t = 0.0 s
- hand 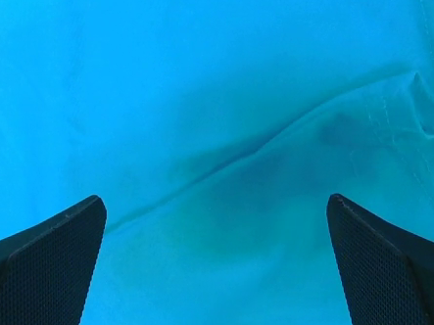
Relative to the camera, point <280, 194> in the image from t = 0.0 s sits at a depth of 19cm.
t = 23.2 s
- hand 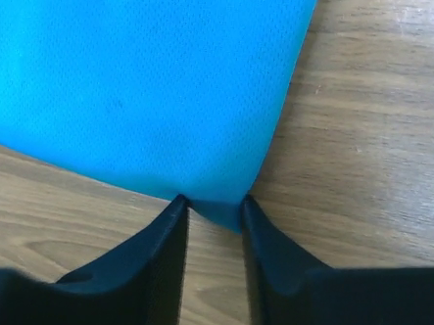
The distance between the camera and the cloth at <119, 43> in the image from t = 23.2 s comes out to 13cm.
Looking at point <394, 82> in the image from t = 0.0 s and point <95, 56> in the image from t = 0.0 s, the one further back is point <95, 56> in the image from t = 0.0 s.
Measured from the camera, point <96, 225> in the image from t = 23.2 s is 18cm away.
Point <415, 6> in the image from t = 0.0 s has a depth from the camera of 16cm.
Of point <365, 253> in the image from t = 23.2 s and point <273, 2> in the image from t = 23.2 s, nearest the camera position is point <273, 2> in the image from t = 23.2 s.
